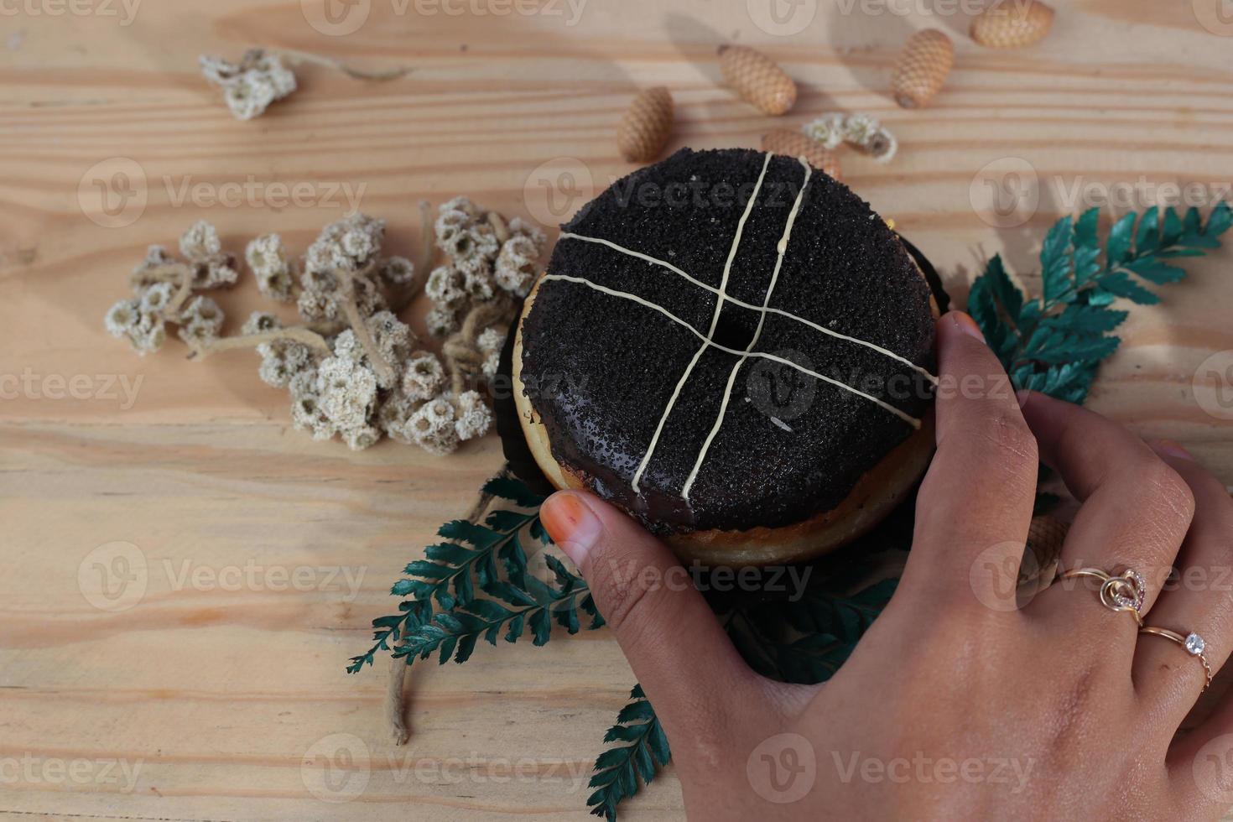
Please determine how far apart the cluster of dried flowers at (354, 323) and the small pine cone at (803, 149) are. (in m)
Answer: 0.109 m.
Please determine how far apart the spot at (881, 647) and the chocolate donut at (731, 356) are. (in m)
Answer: 0.058 m.
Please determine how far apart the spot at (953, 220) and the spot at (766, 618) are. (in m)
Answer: 0.110 m.
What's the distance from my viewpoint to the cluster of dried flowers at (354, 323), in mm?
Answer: 266 mm.
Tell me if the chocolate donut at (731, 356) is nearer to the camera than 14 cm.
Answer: No.
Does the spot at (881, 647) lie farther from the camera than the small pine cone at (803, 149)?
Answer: No.
